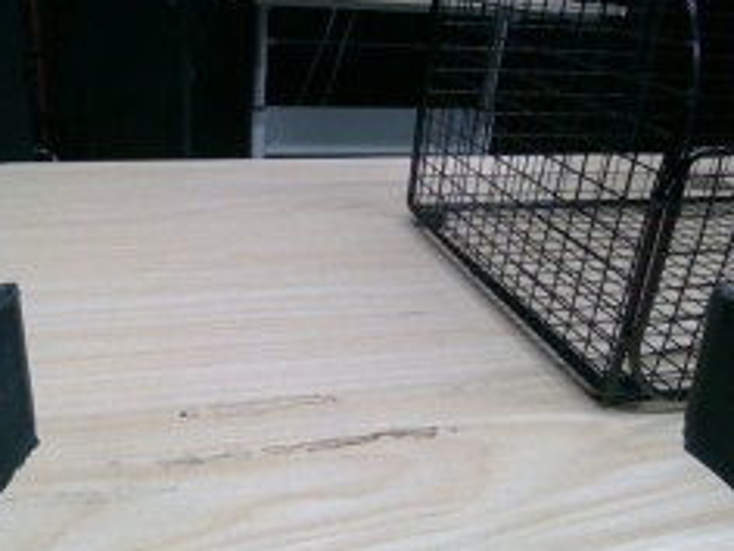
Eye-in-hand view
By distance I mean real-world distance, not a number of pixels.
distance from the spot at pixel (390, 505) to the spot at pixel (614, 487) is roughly 75 millimeters
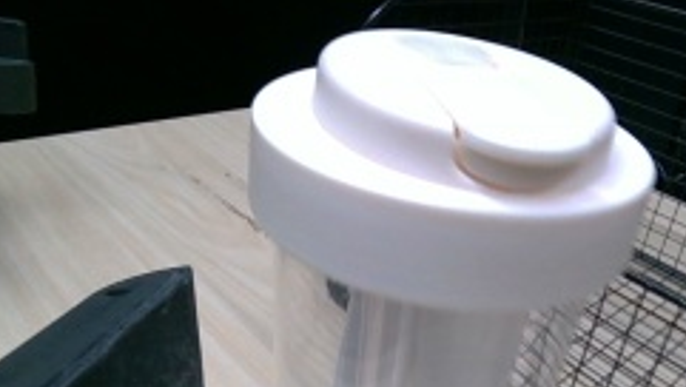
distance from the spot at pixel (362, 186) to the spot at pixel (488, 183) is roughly 20 millimeters
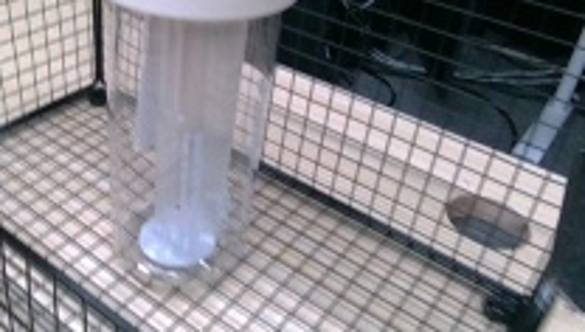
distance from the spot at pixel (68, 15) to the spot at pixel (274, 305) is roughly 381 millimeters
